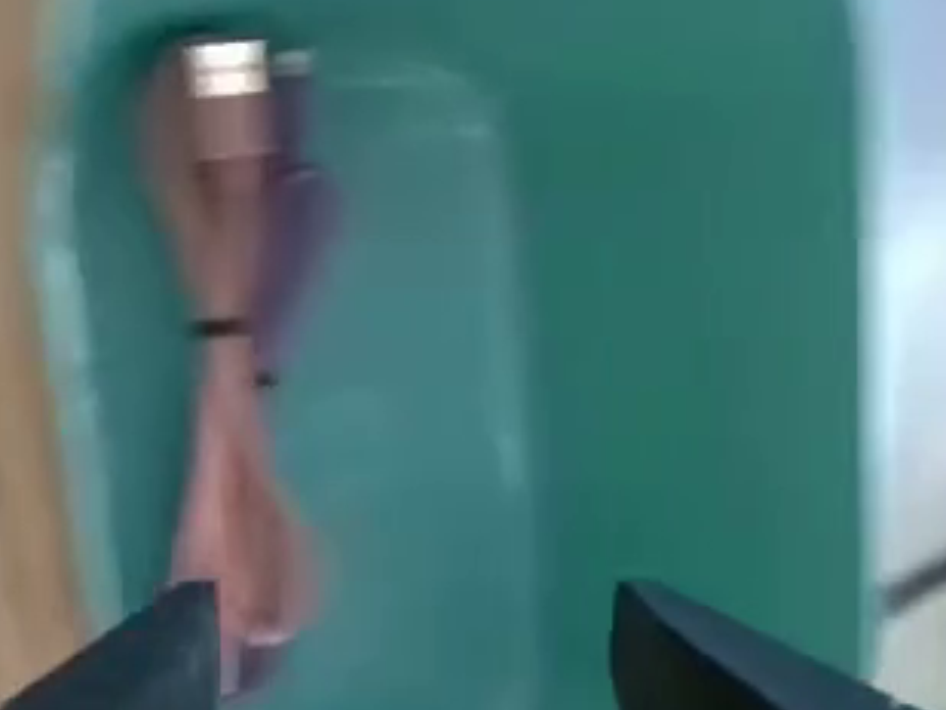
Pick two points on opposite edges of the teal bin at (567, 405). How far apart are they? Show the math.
True size ~ 20.8 cm
Opposite edges: (62, 449), (858, 439)
Size in the image = sqrt((858 - 62)**2 + (449 - 439)**2) = 796 px
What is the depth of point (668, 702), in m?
0.09
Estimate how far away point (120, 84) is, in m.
0.25
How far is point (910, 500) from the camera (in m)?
1.92
